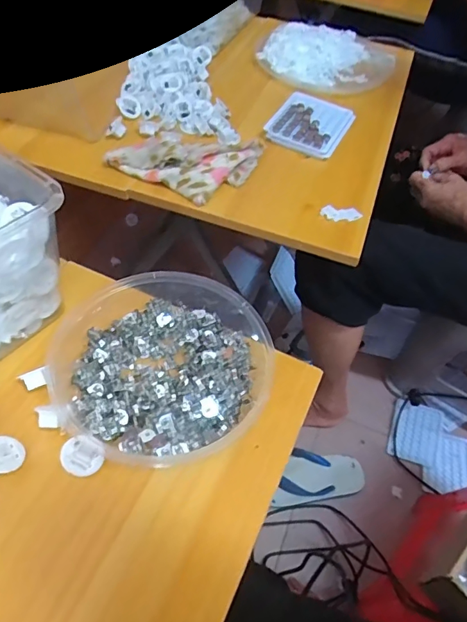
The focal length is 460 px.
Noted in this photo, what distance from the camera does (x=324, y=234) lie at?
55.0cm

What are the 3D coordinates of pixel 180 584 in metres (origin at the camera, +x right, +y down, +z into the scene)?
(-0.038, 0.197, 0.328)

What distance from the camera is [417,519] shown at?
2.599 feet

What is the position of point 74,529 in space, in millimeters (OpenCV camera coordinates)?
(-120, 166, 345)

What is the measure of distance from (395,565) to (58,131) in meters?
0.850

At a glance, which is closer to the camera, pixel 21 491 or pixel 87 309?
pixel 21 491

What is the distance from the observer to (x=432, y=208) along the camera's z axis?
2.432ft

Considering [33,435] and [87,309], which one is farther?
[87,309]

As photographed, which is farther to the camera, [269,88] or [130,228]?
[130,228]

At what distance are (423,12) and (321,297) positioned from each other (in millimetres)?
751

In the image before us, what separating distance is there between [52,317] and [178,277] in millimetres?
134

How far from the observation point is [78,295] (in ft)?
1.552

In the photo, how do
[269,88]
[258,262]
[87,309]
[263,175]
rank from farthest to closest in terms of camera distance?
[258,262]
[269,88]
[263,175]
[87,309]

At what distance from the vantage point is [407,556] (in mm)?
748

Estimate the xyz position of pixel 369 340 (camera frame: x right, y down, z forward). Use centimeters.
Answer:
(30.0, 6.6, 100.4)

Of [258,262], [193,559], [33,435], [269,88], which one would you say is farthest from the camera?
[258,262]

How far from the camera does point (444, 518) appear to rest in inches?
31.23

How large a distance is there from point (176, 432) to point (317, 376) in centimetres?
14.5

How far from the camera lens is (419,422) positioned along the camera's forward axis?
3.090ft

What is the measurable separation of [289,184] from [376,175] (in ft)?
0.400

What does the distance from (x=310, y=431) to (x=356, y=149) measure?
525 millimetres

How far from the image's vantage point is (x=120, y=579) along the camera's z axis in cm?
32.9

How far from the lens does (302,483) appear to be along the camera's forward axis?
2.779 feet
